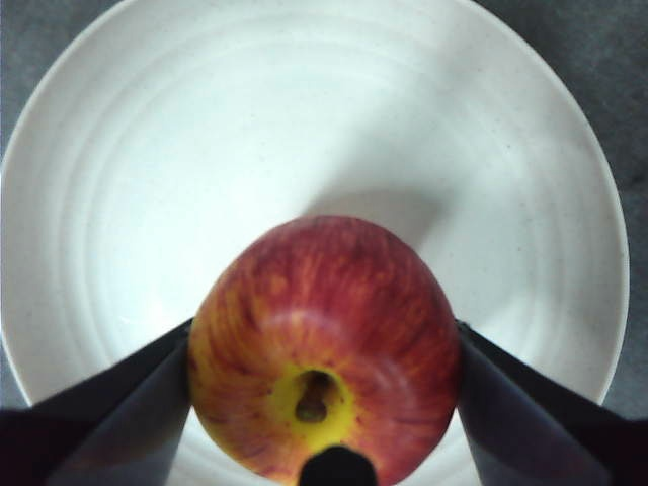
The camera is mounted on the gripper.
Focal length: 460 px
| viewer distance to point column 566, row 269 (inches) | 6 |
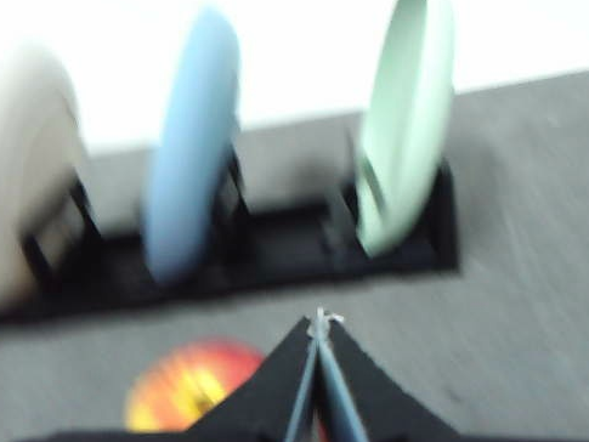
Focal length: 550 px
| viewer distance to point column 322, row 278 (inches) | 16 |
